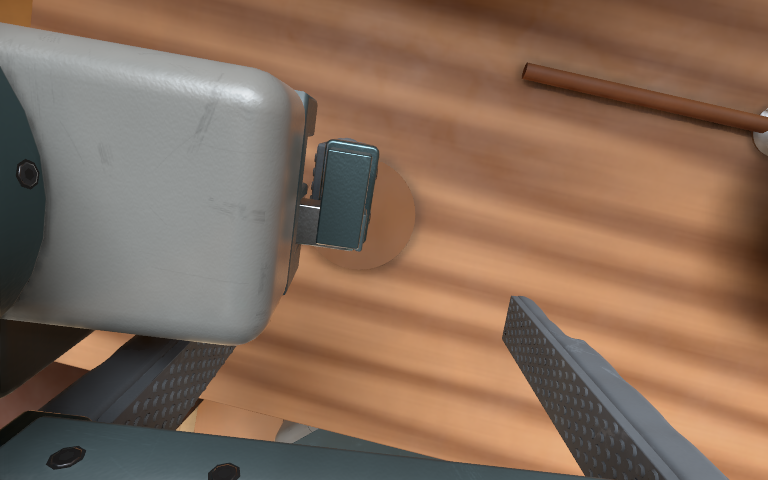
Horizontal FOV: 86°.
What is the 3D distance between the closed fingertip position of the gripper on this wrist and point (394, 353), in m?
0.16

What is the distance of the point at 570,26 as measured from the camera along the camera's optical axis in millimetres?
307

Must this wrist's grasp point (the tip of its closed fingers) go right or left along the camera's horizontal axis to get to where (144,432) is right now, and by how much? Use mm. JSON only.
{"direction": "left", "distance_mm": 42}

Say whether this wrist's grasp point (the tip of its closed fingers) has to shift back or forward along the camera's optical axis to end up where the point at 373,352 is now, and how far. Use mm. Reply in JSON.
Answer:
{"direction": "forward", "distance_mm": 149}

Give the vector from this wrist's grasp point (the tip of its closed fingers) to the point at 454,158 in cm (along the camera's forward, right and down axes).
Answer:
(12.1, 5.4, -9.5)

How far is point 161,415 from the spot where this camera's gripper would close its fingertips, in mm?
115

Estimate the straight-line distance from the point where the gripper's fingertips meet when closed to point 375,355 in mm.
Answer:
164

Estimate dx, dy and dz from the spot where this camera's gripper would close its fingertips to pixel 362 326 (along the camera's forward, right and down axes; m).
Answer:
(0.146, -0.020, 0.042)

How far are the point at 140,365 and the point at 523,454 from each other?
13.76 inches

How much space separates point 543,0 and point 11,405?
93.8 cm

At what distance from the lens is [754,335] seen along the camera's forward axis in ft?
1.09

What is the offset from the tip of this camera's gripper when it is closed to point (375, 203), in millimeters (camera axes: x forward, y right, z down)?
(122, -8, -60)

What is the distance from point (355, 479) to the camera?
66 millimetres

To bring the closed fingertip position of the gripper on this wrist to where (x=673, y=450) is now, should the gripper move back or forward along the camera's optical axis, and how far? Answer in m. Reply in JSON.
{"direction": "back", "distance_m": 0.105}

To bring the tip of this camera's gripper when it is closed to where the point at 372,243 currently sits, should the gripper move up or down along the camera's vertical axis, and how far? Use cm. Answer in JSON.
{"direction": "up", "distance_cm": 2.8}

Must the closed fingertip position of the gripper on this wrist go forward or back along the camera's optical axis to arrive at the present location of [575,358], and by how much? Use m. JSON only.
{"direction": "back", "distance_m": 0.063}

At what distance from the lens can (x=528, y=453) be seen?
0.36 meters

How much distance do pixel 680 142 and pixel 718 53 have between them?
0.07 m

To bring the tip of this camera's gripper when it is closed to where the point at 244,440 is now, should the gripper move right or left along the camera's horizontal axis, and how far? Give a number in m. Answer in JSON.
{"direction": "left", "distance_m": 0.025}

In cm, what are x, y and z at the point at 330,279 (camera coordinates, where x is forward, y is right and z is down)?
(34.7, -4.5, 3.3)
